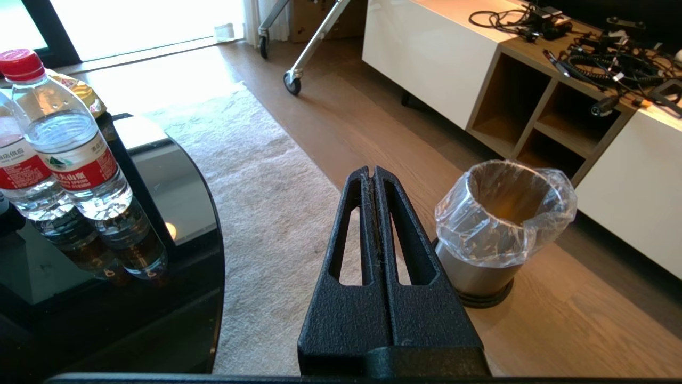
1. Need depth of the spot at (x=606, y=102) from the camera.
772 millimetres, roughly.
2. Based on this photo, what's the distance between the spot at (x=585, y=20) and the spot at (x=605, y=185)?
Approximately 609 millimetres.
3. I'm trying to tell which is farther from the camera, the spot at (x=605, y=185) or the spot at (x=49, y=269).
the spot at (x=605, y=185)
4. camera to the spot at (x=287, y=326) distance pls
Around 823 millimetres.
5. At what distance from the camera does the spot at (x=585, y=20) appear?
Its depth is about 1121 millimetres.
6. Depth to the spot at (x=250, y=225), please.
It's 1017 millimetres away.
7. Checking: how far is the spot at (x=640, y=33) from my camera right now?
Around 978 millimetres.
